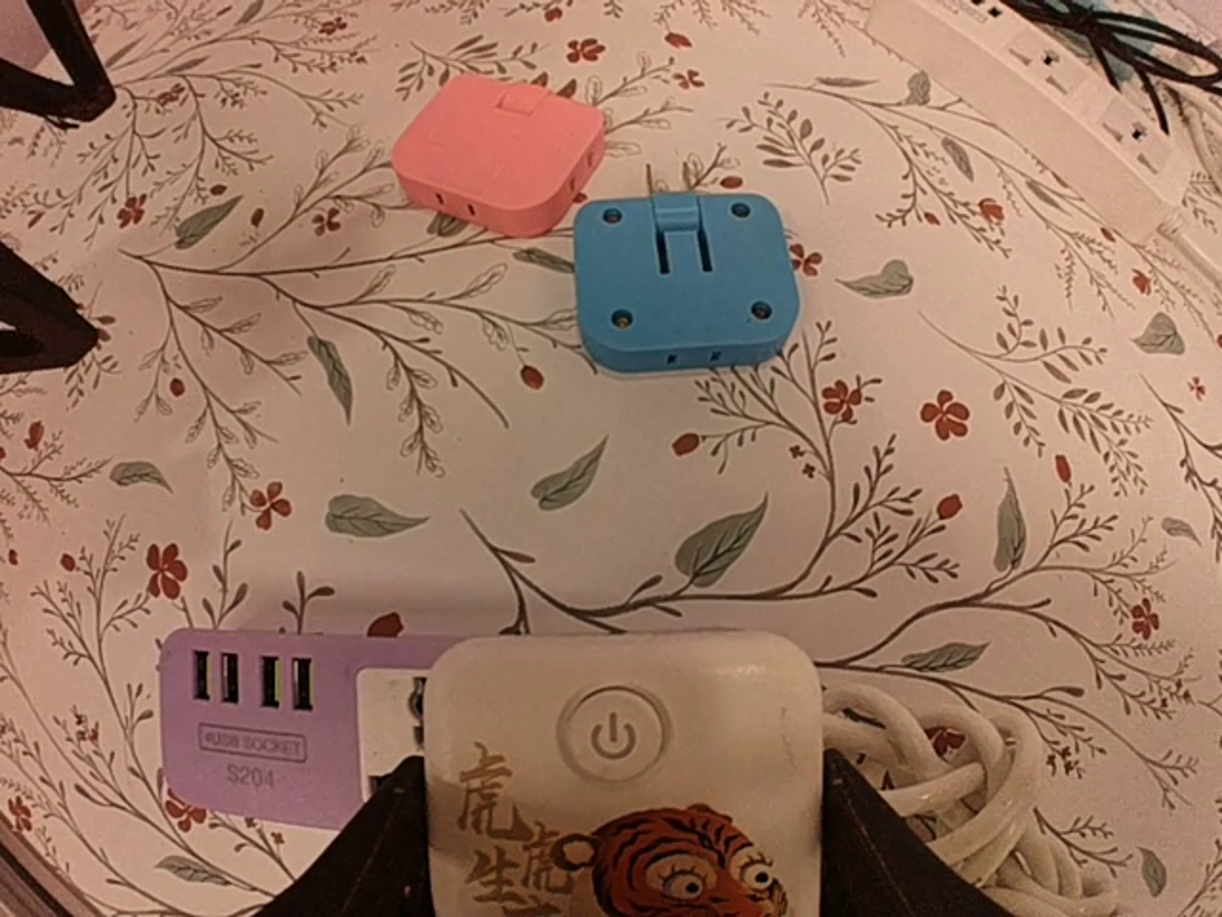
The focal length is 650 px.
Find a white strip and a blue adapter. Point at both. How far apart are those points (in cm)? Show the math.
White strip: pixel (1033, 96), depth ≈ 19.8 cm
Blue adapter: pixel (682, 276), depth ≈ 18.3 cm
Difference across the image ≈ 17.6 cm
Depth difference = 19.8 - 18.3 = 1.5 cm
Distance = sqrt(difference across the image^2 + depth difference^2) = sqrt(17.6^2 + 1.5^2) = 17.7 cm
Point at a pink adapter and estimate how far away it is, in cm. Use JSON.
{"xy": [499, 159], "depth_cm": 19.6}
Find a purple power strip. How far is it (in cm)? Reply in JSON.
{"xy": [287, 719], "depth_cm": 13.6}
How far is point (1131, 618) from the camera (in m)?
0.167
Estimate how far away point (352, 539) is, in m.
0.179
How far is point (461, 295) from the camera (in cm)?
20.0
